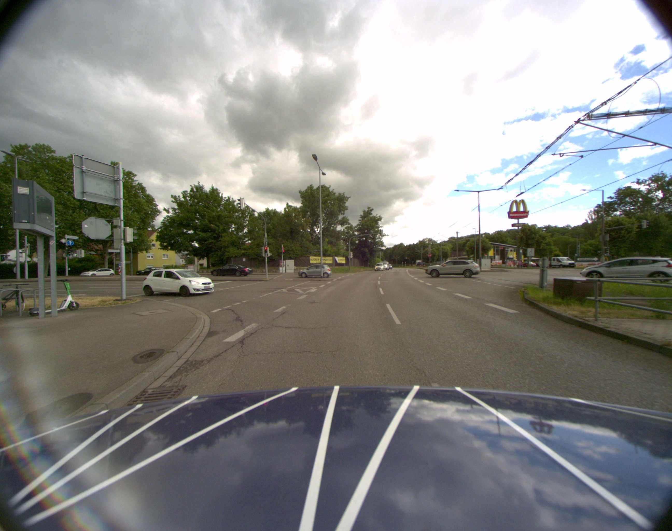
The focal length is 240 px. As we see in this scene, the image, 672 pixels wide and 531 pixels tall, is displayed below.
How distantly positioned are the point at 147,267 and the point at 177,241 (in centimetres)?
2991

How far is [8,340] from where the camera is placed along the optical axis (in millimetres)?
5724

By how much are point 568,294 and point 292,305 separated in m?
9.28

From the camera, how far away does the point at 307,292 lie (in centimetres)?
1437

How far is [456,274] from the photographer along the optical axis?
73.6 feet

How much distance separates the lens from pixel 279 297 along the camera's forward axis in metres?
12.4

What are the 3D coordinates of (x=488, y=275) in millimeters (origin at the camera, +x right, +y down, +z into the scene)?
(16664, 795, 26043)

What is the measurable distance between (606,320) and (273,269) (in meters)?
32.9

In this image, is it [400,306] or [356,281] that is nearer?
[400,306]

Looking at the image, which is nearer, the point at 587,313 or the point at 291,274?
the point at 587,313

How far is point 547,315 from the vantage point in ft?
20.8

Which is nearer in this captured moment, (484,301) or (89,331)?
(89,331)

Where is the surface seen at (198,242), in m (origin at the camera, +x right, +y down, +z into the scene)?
(-24.23, -4.54, 41.32)

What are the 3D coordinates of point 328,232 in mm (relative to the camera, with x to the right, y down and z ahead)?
(-1925, -7883, 53016)

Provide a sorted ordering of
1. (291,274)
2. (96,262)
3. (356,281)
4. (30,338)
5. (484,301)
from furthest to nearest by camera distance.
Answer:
(96,262), (291,274), (356,281), (484,301), (30,338)

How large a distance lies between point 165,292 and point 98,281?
15768 millimetres

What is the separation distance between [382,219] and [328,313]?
4484cm

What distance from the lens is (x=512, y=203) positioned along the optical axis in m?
52.3

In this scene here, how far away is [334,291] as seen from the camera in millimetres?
15153

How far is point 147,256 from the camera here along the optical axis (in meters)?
57.7

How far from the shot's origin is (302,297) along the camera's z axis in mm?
12403

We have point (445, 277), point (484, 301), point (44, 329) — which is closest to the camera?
point (44, 329)

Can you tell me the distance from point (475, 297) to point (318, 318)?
7.78 metres
